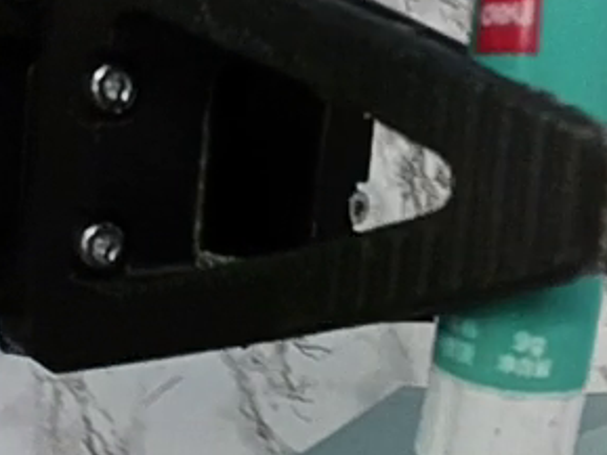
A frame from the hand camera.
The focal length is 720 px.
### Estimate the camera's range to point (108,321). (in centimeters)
9.5 centimetres

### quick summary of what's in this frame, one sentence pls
A black gripper finger sits up close in front of a teal and white glue stick, with a white marble-patterned surface behind.

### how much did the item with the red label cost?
Can't tell the price from the photo.

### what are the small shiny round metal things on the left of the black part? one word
Screws

